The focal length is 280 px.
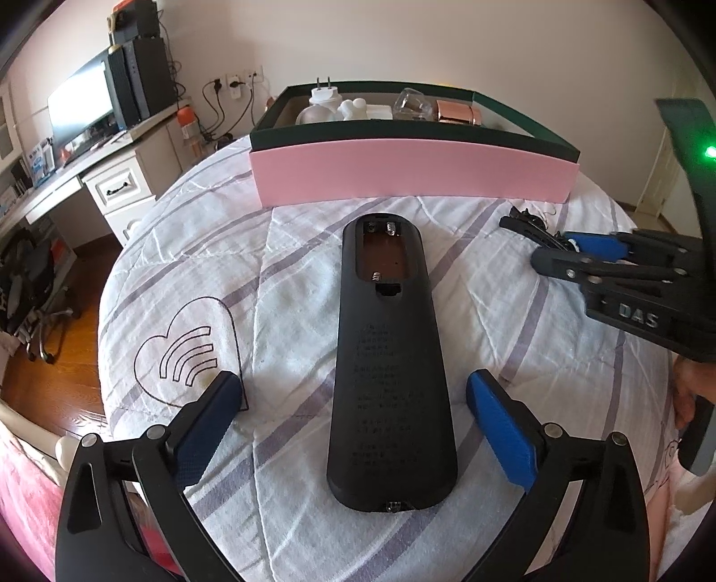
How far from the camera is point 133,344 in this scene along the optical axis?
0.371 ft

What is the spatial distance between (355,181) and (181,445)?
6.96 inches

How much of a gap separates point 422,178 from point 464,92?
0.27m

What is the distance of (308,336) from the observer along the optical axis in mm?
118

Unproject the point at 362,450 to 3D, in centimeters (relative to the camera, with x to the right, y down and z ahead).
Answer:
(0.4, 4.8, 7.6)

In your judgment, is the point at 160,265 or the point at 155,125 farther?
the point at 155,125

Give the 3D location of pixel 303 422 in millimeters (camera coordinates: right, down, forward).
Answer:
(-17, 47, 94)

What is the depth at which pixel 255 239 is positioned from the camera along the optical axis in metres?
0.16

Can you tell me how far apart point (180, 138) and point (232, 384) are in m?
1.15

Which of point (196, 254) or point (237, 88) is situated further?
point (237, 88)

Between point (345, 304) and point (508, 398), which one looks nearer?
point (508, 398)

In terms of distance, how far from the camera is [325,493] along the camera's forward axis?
7.6 centimetres

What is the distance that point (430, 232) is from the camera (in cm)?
16.2

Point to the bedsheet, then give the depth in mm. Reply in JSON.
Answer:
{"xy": [287, 278], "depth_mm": 139}

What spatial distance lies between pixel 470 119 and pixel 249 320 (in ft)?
0.96

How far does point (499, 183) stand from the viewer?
182 millimetres

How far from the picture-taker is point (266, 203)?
7.25 inches

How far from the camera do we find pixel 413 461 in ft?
0.24
